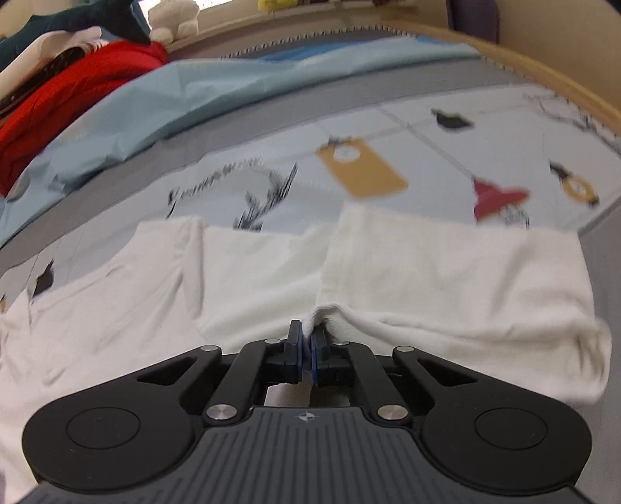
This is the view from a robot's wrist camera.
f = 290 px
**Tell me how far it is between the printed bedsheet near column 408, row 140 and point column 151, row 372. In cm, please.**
From the printed bedsheet near column 408, row 140 to point column 151, row 372 it is 33.6 cm.

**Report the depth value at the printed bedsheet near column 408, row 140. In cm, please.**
Measured from the camera, the printed bedsheet near column 408, row 140 is 30.8 cm away.

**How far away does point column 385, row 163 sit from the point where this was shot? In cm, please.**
The range from the camera to point column 385, row 163 is 28.6 cm.

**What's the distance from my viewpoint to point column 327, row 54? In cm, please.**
Relative to the camera, point column 327, row 54 sits at a depth of 57.8 cm.

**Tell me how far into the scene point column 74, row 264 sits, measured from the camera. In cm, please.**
As far as I can tell, point column 74, row 264 is 29.1 cm from the camera.

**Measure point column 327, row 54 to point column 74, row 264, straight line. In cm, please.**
Going straight from point column 327, row 54 to point column 74, row 264 covers 68.1 cm.

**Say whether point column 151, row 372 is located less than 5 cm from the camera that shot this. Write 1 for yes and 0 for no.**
0

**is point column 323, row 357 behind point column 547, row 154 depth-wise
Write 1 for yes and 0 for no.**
0

